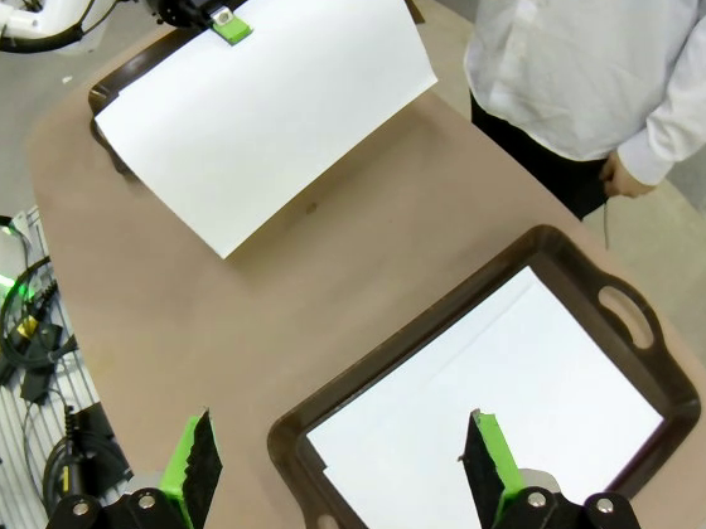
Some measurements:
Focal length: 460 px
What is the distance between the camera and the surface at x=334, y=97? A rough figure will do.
Looking through the camera, the surface at x=334, y=97 is about 418 mm away.
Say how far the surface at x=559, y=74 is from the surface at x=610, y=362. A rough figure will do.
A straight line from the surface at x=559, y=74 to the surface at x=610, y=362 would be 380 mm long.
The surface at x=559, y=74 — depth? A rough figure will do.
The surface at x=559, y=74 appears at a camera distance of 542 mm.
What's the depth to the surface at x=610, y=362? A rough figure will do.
The camera sees the surface at x=610, y=362 at a depth of 422 mm.
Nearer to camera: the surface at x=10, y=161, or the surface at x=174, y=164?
Of the two, the surface at x=10, y=161 and the surface at x=174, y=164, the one nearest the camera is the surface at x=174, y=164.
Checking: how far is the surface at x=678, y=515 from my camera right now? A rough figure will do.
The distance from the camera to the surface at x=678, y=515 is 347 mm.
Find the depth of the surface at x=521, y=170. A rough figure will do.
Looking through the camera, the surface at x=521, y=170 is about 538 mm away.
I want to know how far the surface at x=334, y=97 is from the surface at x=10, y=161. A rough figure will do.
Measured in 3D, the distance from the surface at x=334, y=97 to the surface at x=10, y=161 is 2590 mm.
